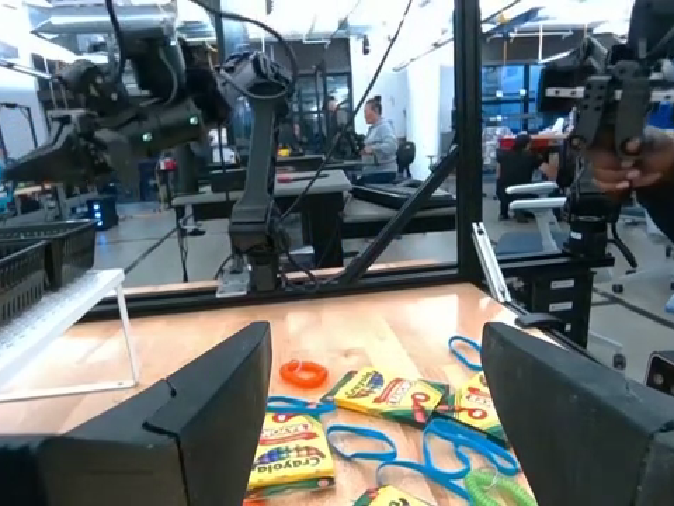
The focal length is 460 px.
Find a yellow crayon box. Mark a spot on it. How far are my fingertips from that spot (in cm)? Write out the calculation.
Where the fingertips would meet: pixel (378, 337), depth ≈ 11.0 cm
Yellow crayon box: pixel (375, 392), depth ≈ 45.7 cm
Ahead = object depth − fingertip depth = 45.7 − 11.0 = 34.7 cm
Right of the fingertips ≈ 2.9 cm
Down from the fingertips ≈ 11.7 cm
Straight-line distance = √(ahead² + right² + down²) = √(34.7² + 2.9² + 11.7²) = 36.7 cm
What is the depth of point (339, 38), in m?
4.31
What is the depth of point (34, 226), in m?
0.50
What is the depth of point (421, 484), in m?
0.34
